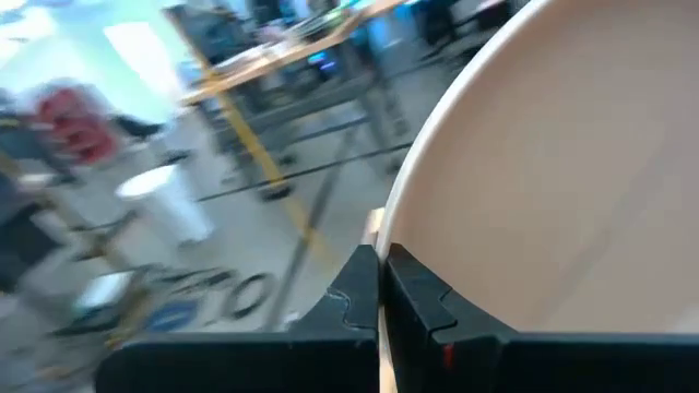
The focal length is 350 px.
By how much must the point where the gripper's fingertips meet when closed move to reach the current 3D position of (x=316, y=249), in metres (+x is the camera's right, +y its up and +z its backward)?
(-0.230, -0.281, -2.041)

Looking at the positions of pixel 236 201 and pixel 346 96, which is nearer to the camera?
pixel 346 96

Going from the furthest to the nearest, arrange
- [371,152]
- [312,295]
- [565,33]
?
[371,152] → [312,295] → [565,33]

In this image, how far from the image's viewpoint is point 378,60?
2.462 metres

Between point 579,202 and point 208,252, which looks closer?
point 579,202

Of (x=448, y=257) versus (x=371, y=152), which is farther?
(x=371, y=152)

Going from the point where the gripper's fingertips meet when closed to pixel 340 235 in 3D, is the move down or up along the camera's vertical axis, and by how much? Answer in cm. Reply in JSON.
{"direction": "down", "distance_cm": 19.6}

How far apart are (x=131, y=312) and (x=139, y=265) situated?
0.472 m

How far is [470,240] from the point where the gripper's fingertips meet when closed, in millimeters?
32

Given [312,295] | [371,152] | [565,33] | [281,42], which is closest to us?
[565,33]

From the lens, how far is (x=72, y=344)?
2300mm

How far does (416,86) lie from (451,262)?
11.746ft

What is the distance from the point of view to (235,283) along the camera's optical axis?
220.4 cm

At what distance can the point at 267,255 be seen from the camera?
2292 millimetres

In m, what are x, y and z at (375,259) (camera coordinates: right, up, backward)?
(0.006, -0.015, -0.091)

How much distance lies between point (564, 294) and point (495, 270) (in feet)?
0.099

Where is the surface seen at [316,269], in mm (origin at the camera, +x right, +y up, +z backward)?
(-205, -392, -2005)

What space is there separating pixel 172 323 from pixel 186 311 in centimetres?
10.0

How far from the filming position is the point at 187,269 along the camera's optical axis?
2.558 metres

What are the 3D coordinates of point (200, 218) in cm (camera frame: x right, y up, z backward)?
(-121.5, -15.2, -282.1)

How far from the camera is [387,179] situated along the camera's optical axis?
7.970 ft

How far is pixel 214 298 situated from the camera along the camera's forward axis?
215.6cm

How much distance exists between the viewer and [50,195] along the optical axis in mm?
2045

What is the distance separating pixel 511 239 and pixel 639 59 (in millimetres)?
67

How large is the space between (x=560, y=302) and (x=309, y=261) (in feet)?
6.576

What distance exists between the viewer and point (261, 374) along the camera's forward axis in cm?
3.6

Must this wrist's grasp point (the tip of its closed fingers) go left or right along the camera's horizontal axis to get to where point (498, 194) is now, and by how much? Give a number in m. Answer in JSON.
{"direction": "right", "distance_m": 0.039}
